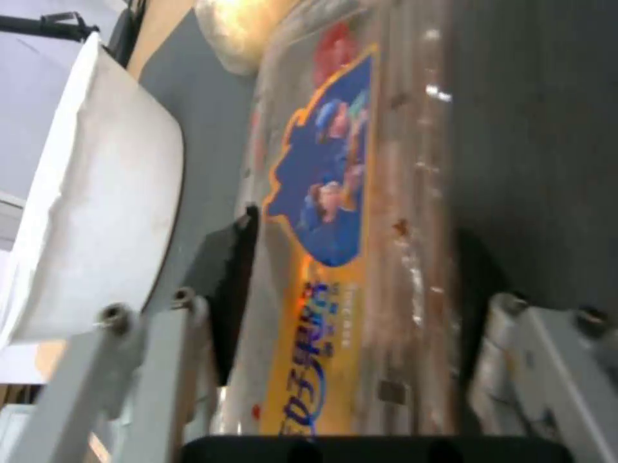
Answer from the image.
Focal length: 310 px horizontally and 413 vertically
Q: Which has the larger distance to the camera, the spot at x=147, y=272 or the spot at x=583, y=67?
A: The spot at x=147, y=272.
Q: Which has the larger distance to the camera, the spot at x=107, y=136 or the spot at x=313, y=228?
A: The spot at x=107, y=136.
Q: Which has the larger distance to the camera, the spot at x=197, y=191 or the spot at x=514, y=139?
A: The spot at x=197, y=191.
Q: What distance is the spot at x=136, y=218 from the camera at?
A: 10.3 inches.
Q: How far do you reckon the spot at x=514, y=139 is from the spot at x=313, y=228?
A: 3.1 inches.
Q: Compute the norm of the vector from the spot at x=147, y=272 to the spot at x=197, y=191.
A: 2.8 inches.
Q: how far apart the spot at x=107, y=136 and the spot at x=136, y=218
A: 2.1 inches.
